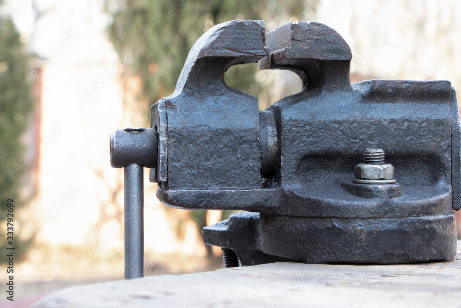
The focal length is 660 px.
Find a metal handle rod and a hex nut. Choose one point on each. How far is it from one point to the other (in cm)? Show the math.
Metal handle rod: pixel (133, 220), depth ≈ 40.6 cm
Hex nut: pixel (374, 172), depth ≈ 42.0 cm
Difference in the image plane ≈ 15.3 cm
Depth difference = 42.0 − 40.6 = 1.4 cm
Total distance = √(difference in the image plane² + depth difference²) = √(15.3² + 1.4²) = 15.4 cm
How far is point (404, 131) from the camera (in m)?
0.44
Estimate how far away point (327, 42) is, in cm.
43.4
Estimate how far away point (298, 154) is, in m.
0.43
